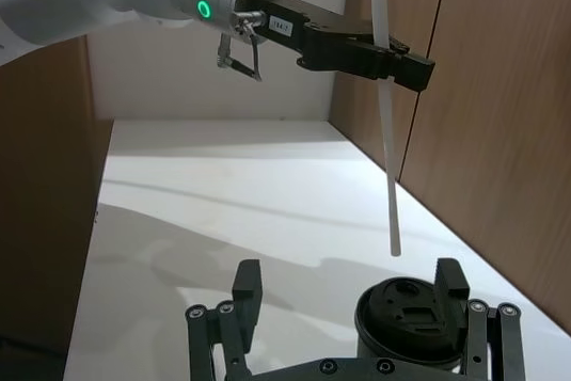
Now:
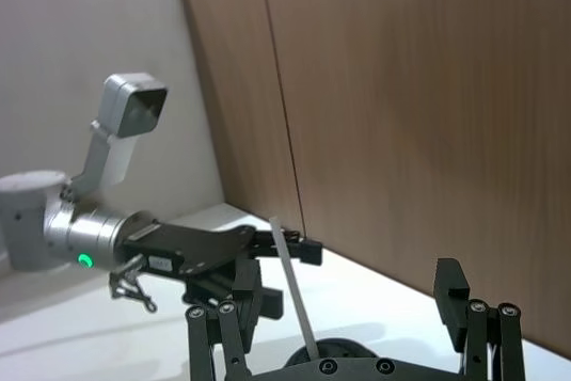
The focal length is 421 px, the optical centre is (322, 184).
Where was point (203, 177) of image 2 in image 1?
[315, 89]
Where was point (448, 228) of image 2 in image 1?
[561, 222]
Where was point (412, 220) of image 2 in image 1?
[522, 200]
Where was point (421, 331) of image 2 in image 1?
hidden
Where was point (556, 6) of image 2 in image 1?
out of view
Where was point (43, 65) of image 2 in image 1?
out of view
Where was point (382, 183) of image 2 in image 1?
[504, 152]
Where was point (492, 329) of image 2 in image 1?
on the gripper
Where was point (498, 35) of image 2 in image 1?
out of view
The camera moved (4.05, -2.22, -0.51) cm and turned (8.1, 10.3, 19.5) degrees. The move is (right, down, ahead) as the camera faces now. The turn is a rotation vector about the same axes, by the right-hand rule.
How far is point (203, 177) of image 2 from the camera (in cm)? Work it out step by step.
Same point in image 1: (315, 89)
Lens distortion: small
With the camera's turn undone = (315, 89) rotated by (-8.1, -10.3, -19.5) degrees = (219, 168)
Parallax in x = 219 - 203 = 16 px
Pixels from centre = 219 - 322 = -103 px
Depth = (focal length * move right - pixels from centre * move ahead) / parallax = (421 * 4.05 - (-103) * (-0.51)) / 16 = (1705.05 - 52.53) / 16 = 1652.52 / 16 = 103.3 cm
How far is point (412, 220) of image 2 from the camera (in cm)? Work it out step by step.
Same point in image 1: (522, 200)
Lens distortion: small
With the camera's turn undone = (522, 200) rotated by (-8.1, -10.3, -19.5) degrees = (442, 205)
Parallax in x = 442 - 412 = 30 px
Pixels from centre = 442 - 322 = 120 px
Depth = (focal length * move right - pixels from centre * move ahead) / parallax = (421 * 4.05 - 120 * (-0.51)) / 30 = (1705.05 - (-61.2)) / 30 = 1766.25 / 30 = 58.9 cm
